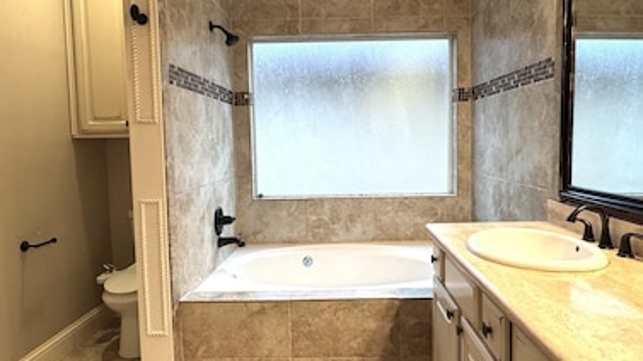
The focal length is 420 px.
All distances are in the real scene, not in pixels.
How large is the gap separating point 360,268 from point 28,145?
2171 millimetres

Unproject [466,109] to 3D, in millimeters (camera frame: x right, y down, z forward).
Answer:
(1053, -512, 2978)

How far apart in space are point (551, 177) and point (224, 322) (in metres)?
1.66

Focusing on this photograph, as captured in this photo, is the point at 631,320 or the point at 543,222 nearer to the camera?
the point at 631,320

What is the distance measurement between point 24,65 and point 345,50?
1987 mm

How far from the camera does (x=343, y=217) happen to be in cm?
311

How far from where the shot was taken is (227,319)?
206 centimetres

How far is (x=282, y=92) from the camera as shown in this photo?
3124mm

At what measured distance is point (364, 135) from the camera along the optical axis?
3135mm

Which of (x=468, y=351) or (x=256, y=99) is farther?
(x=256, y=99)

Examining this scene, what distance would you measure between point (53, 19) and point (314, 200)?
205cm

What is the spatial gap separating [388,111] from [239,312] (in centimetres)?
180

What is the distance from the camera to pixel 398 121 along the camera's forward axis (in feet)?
10.2

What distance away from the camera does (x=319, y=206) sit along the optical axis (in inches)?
123

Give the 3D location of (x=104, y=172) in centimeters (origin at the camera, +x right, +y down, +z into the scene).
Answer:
(-164, -6, 328)

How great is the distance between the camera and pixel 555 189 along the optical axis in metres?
1.81

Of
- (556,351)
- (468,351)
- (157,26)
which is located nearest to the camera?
(556,351)

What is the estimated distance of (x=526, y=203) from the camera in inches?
82.7

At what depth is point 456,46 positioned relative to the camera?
116 inches

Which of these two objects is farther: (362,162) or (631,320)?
(362,162)

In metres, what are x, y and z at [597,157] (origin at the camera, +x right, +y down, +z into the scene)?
(1.08, -0.09, 1.59)

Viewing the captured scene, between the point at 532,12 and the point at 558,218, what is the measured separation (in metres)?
0.98

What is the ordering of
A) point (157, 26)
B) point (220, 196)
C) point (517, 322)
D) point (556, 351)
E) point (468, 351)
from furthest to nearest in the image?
point (220, 196) → point (157, 26) → point (468, 351) → point (517, 322) → point (556, 351)
